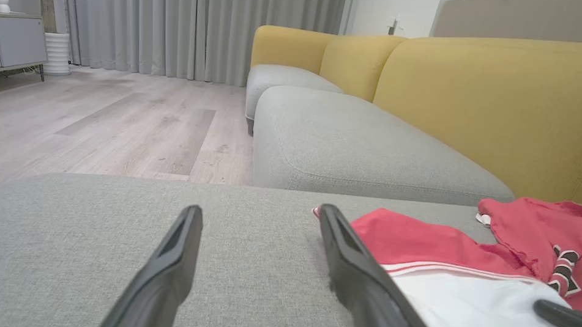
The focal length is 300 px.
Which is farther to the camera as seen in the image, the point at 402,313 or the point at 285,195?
the point at 285,195

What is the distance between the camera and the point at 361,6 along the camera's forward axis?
114.76 inches

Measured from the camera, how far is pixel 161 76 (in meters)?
3.33

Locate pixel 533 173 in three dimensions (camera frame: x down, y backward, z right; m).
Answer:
(0.024, -0.730, 0.557)

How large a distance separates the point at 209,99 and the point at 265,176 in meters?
2.11

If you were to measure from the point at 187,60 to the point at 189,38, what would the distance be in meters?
0.23

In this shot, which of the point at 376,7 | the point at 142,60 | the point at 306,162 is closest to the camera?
the point at 306,162

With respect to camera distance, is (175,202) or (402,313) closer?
(402,313)

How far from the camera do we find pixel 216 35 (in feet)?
11.03

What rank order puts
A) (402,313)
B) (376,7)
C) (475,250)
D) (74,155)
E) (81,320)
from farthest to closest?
(376,7) > (74,155) > (475,250) > (81,320) > (402,313)

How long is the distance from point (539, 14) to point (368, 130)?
34.01 inches

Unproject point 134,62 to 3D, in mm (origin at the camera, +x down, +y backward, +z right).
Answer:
(-1164, -3318, -1774)

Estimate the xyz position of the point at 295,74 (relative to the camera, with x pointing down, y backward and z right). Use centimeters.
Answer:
(-59.5, -208.5, 2.3)

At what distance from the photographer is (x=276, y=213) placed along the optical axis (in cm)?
34.6

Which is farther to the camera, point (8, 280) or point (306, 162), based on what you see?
point (306, 162)

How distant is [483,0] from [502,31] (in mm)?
227

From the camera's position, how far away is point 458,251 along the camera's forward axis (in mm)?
271

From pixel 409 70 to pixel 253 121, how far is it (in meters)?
0.89

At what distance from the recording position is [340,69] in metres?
2.21

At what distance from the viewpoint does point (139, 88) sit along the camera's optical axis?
260.8 cm

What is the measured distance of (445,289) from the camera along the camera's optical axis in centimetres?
21.9

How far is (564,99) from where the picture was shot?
70.2 cm

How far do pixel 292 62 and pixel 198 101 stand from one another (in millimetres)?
902
